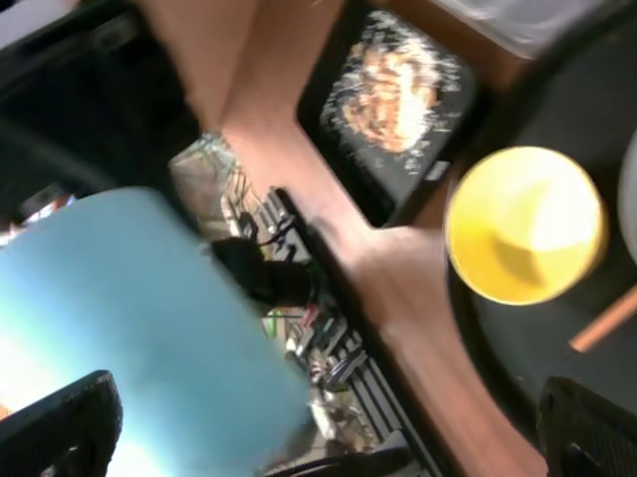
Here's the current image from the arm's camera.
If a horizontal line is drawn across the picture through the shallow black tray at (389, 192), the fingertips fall below it.
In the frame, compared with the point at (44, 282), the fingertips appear lower.
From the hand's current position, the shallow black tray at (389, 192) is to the right.
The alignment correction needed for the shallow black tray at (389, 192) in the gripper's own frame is 8 cm to the right and 9 cm down.
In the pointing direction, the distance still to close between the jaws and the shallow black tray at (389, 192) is 41 cm.
